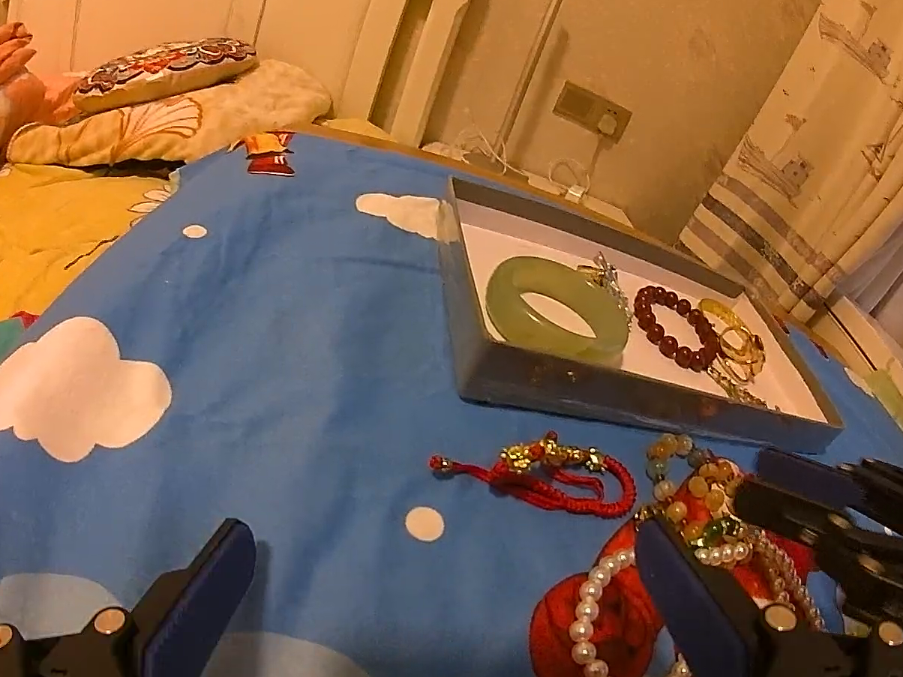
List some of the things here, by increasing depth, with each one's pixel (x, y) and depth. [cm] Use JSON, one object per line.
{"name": "red braided bracelet", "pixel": [526, 472], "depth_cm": 17.1}
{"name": "gray jewelry box", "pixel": [489, 369], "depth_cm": 17.6}
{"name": "green jade bangle", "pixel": [519, 324], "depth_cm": 21.0}
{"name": "dark red bead bracelet", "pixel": [647, 297], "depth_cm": 29.4}
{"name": "patterned pillow", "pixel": [164, 70], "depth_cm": 52.3}

